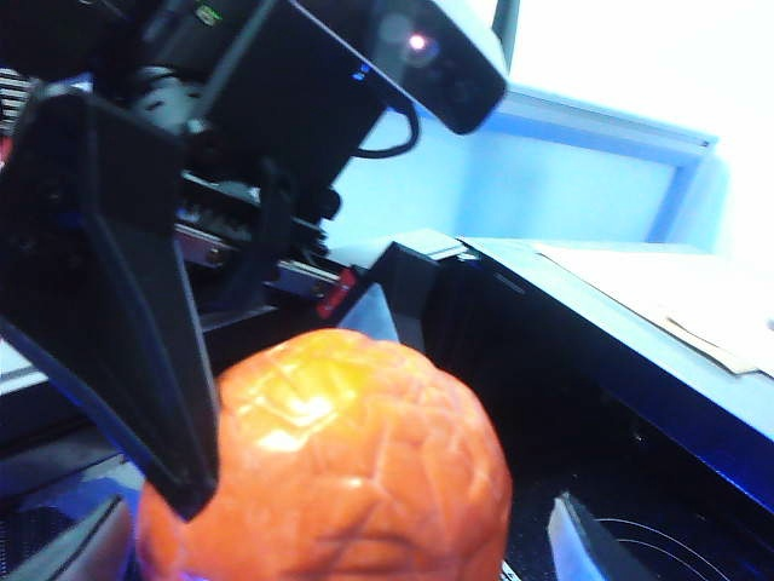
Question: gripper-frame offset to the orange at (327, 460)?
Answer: Left 0.2 cm, up 1.1 cm, back 0.0 cm.

